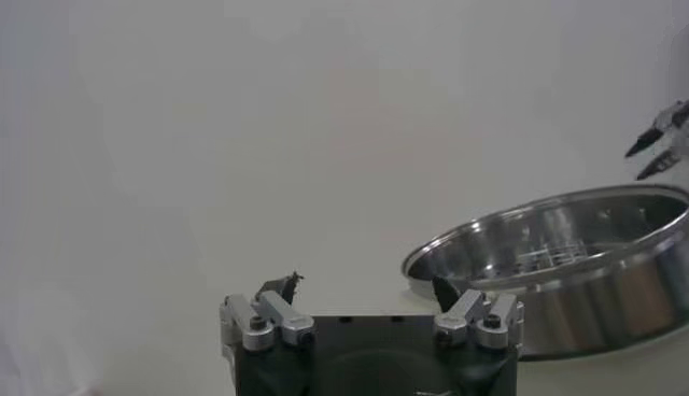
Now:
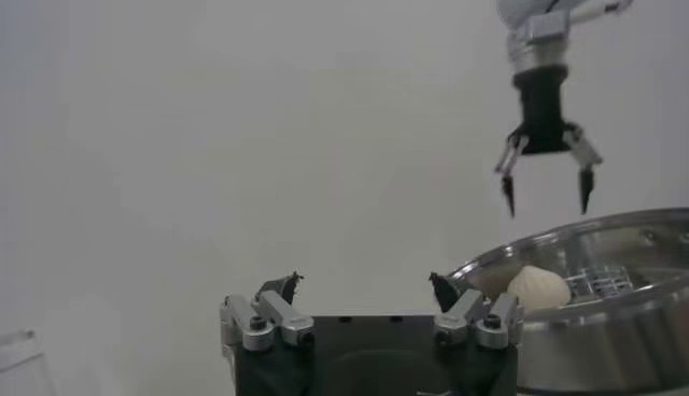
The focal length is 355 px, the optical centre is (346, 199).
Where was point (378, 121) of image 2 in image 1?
[351, 96]
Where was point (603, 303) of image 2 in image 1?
[558, 271]
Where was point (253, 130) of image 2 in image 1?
[221, 102]
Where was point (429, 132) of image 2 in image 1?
[402, 109]
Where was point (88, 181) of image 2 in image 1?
[42, 152]
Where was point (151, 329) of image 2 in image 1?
[115, 306]
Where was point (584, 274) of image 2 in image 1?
[546, 249]
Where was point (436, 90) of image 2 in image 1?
[410, 66]
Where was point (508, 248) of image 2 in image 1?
[476, 223]
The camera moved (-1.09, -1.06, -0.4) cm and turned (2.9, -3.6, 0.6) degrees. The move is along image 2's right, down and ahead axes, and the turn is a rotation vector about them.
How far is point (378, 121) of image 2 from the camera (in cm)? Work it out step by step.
Match in image 1: (351, 96)
Lens distortion: small
With the camera's turn undone = (351, 96) rotated by (-2.9, 3.6, -0.6) degrees = (372, 115)
Parallax in x = 372 - 378 = -6 px, too small to triangulate
Estimated depth: about 62.6 cm
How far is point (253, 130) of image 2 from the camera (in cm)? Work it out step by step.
Match in image 1: (221, 102)
Lens distortion: small
With the camera's turn undone = (221, 102) rotated by (-2.9, 3.6, -0.6) degrees = (246, 124)
Parallax in x = 246 - 253 = -7 px, too small to triangulate
Estimated depth: about 58.8 cm
